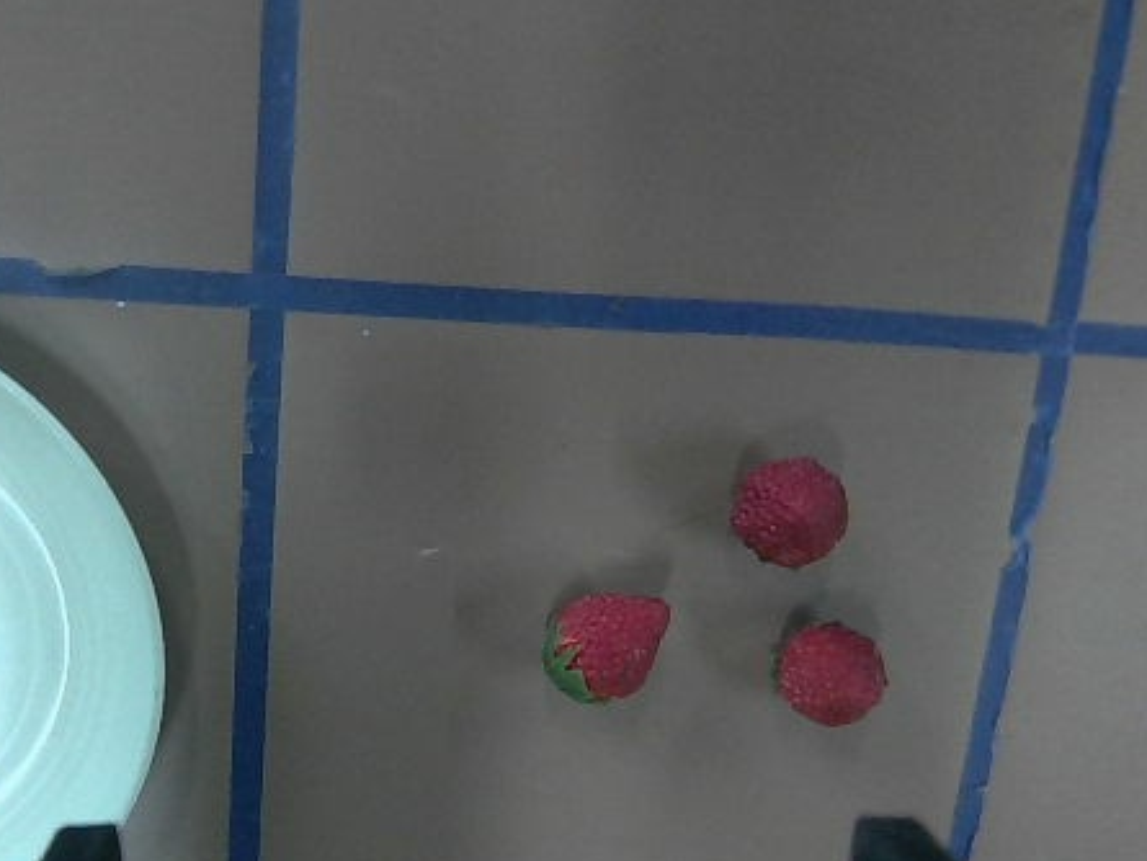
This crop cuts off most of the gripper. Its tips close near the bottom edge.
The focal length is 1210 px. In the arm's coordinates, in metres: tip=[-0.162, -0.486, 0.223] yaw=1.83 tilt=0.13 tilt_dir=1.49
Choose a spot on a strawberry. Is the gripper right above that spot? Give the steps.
Strawberry: at (609, 632)
Spot straight below the gripper: (368, 524)
Offset right in the image ≈ 0.067 m
Offset up in the image ≈ -0.029 m
Image right, in the arm's axes = (cos(yaw), sin(yaw)) = (cos(1.83), sin(1.83)) = (-0.256, 0.967)
Image up, in the arm's axes = (-sin(yaw), cos(yaw)) = (-0.967, -0.256)
Move = offset right × image right + offset up × image up = 0.067 × (-0.256, 0.967) + (-0.029) × (-0.967, -0.256) = (0.011, 0.072) m
Target = tip + move = (-0.162, -0.486) + (0.011, 0.072) = (-0.151, -0.414) m
Distance to move = √(0.011² + 0.072²) = 0.073 m
Lined up (within 0.02 m)? 0.073 ≥ 0.02, so no
